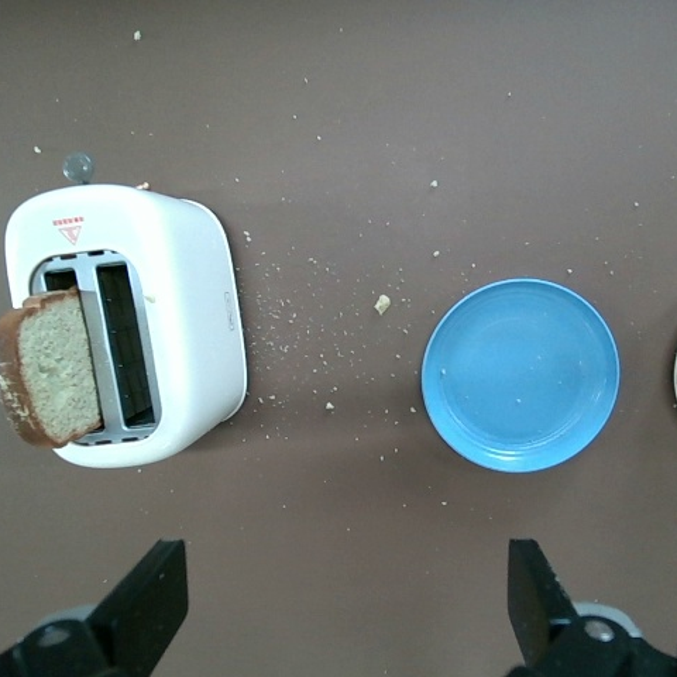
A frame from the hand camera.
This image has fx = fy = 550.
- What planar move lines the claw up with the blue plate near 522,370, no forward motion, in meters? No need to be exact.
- 0.15 m right and 0.00 m up, then it's aligned.
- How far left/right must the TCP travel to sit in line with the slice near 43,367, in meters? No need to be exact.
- Best guess: 0.22 m left.
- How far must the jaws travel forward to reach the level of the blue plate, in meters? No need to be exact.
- Close to 0.40 m.
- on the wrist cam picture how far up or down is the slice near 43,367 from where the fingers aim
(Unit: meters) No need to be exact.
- Shift 0.03 m up to line up.
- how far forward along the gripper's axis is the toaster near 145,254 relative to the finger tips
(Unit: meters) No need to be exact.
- Looks like 0.25 m.
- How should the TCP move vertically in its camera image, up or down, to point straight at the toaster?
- Shift up.
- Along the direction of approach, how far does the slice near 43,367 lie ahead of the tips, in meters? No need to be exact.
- The slice near 43,367 is 0.21 m ahead.
